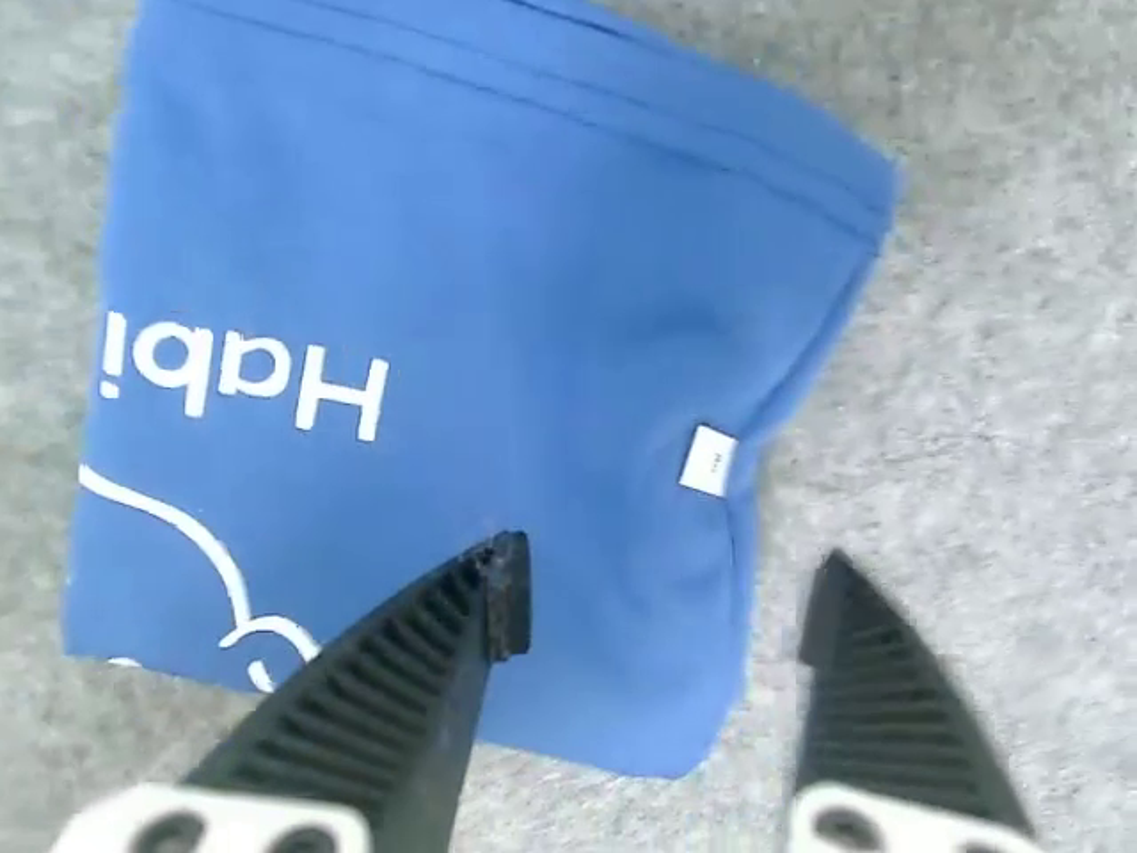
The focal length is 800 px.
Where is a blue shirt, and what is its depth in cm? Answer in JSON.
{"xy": [446, 322], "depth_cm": 17.0}
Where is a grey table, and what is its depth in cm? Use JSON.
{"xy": [993, 354], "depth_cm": 20.8}
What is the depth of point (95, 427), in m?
0.169
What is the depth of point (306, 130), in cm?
15.5
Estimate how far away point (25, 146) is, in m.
0.169
